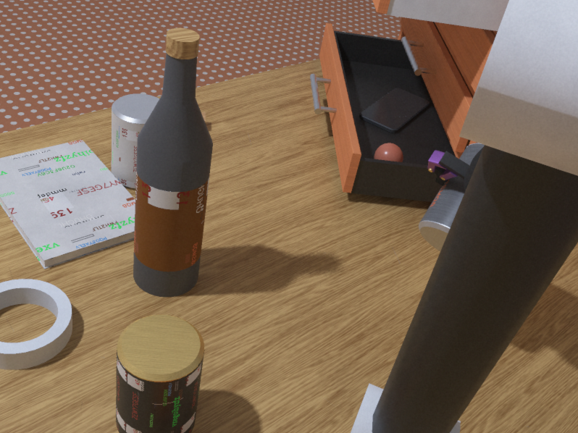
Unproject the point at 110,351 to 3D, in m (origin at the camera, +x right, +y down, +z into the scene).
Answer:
(-0.184, 0.140, 0.702)

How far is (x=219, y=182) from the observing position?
965 millimetres

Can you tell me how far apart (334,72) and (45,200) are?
0.52 m

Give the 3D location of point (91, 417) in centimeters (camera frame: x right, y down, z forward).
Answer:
(-18.5, 18.9, 63.8)

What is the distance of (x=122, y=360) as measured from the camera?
56.3 centimetres

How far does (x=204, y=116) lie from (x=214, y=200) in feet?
0.63

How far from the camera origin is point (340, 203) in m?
0.97

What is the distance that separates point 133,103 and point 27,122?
1.42 metres

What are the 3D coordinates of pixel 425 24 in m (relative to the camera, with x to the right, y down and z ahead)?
(0.225, -0.317, 1.121)

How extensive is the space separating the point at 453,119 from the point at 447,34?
14.9 centimetres

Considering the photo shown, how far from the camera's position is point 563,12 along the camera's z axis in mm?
211

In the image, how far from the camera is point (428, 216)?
2.290ft

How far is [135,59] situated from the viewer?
2.60 meters

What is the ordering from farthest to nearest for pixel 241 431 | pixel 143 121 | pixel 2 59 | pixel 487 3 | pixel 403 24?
pixel 2 59 → pixel 403 24 → pixel 143 121 → pixel 487 3 → pixel 241 431

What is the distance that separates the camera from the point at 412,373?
1.288 feet

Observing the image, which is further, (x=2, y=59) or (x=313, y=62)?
(x=2, y=59)

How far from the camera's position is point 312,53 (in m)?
2.91

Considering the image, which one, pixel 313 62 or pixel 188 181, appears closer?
pixel 188 181

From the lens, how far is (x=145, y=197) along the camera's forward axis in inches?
27.46

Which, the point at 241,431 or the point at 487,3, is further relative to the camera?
the point at 487,3

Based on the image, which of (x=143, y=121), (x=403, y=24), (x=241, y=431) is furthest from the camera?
(x=403, y=24)

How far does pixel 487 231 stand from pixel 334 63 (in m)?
0.90

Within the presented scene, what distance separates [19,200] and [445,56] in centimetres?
63.1
